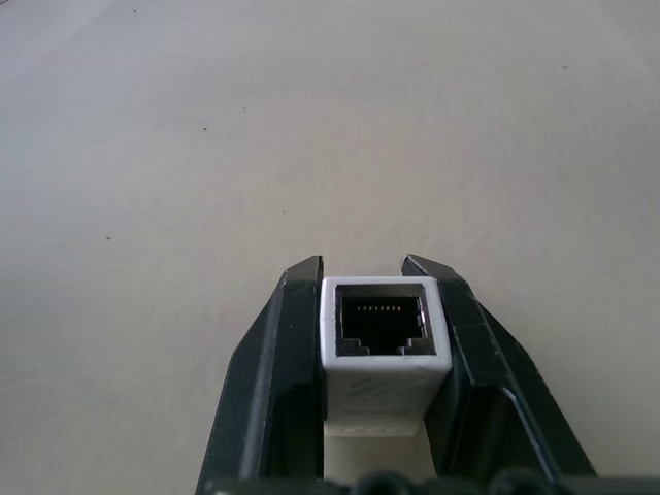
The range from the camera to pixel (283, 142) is 15 cm.
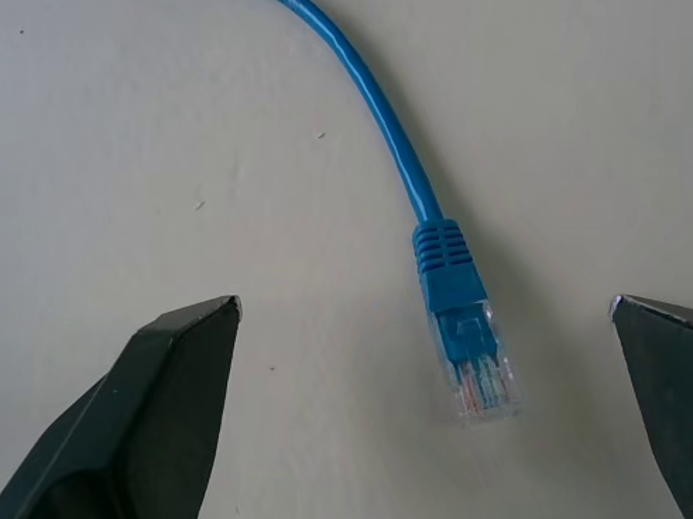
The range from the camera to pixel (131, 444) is 6 cm.
